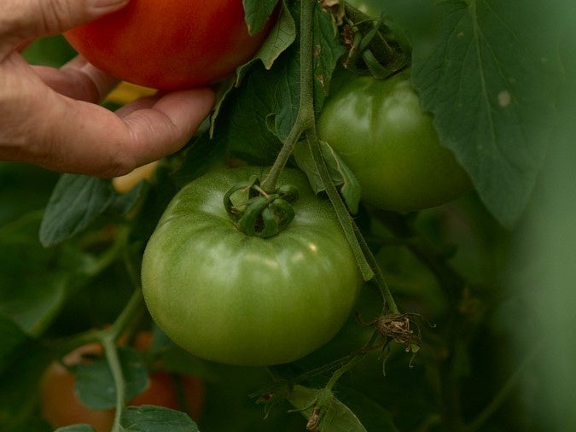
depth reading for the green unripe tomato at <248, 274>: 556 millimeters
estimated 3D distance, the green unripe tomato at <248, 274> to the spot at <486, 72>: 101 millimeters
distance from camera to the spot at <259, 154>: 603 millimeters
